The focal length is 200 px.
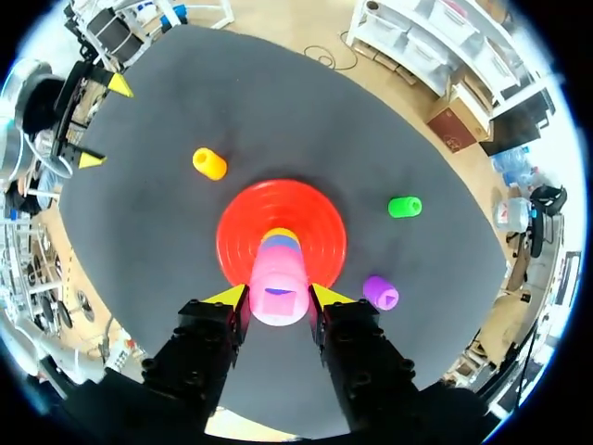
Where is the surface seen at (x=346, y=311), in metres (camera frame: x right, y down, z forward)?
(0.028, 0.044, 0.080)

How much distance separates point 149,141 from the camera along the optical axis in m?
0.27

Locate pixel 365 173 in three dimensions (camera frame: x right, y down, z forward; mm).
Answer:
(113, -61, 258)

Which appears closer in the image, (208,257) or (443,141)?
(208,257)

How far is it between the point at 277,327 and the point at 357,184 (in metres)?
0.24

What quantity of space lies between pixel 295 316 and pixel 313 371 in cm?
26.7

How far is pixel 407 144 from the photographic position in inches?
10.03

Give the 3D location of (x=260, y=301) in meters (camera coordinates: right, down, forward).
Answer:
(-0.014, 0.047, 0.101)

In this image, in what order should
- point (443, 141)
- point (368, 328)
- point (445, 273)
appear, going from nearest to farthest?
point (368, 328), point (445, 273), point (443, 141)

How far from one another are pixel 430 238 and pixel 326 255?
184mm

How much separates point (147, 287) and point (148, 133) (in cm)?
27.8

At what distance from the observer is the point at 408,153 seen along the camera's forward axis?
0.26m

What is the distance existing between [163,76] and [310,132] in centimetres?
34.2

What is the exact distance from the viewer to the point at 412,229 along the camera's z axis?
0.26 metres

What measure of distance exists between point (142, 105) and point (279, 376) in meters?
0.59

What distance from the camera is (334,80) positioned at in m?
0.26

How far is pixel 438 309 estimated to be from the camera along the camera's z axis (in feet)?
0.82

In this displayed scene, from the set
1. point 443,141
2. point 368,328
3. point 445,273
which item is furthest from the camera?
point 443,141

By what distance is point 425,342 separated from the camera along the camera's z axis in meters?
0.25

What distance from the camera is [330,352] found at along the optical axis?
0.07 metres

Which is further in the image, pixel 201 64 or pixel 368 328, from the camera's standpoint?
pixel 201 64

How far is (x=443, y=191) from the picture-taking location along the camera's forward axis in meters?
0.25
